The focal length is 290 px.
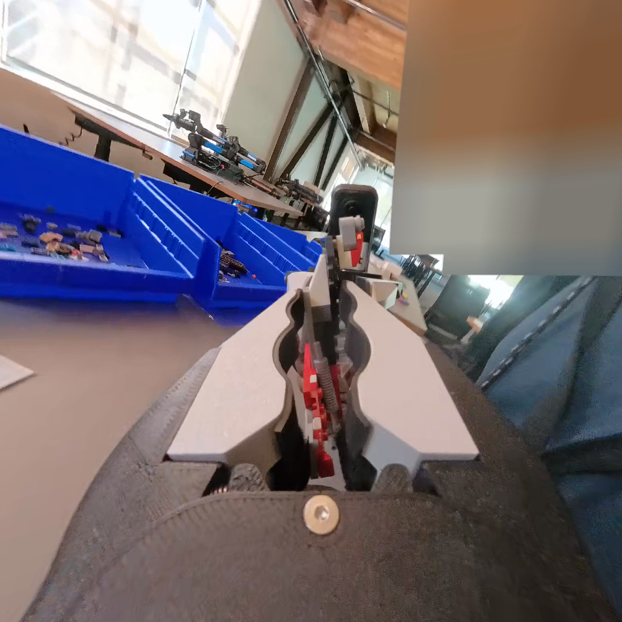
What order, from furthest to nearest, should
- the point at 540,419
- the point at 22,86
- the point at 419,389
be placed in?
the point at 22,86
the point at 540,419
the point at 419,389

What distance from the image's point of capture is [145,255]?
0.478 meters

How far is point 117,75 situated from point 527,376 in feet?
12.402

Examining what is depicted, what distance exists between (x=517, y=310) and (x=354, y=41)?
5.581m

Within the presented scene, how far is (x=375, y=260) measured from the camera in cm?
194.9

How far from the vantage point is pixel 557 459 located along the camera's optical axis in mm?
156

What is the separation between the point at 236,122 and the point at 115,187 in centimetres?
453.0

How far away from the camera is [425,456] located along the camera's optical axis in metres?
0.061

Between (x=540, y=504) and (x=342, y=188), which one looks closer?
(x=540, y=504)

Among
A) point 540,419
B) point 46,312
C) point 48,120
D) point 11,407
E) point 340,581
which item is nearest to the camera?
point 340,581

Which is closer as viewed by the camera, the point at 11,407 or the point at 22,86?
the point at 11,407

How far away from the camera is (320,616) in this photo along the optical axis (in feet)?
0.127

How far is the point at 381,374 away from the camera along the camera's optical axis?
0.269 feet

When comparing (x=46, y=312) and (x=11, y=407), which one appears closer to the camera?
(x=11, y=407)

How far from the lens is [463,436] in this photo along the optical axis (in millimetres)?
65

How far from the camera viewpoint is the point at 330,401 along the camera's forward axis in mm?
129

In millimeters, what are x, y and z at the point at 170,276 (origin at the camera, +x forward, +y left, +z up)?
(376, 177, 43)

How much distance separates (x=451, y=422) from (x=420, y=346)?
0.093 feet

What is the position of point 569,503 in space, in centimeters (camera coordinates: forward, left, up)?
(14.2, -13.2, -9.9)

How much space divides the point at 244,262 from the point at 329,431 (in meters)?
0.581

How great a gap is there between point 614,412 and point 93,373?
0.369 m

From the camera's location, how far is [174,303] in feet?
1.384

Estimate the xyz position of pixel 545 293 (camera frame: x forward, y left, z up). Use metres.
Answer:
(0.230, -0.191, 0.014)
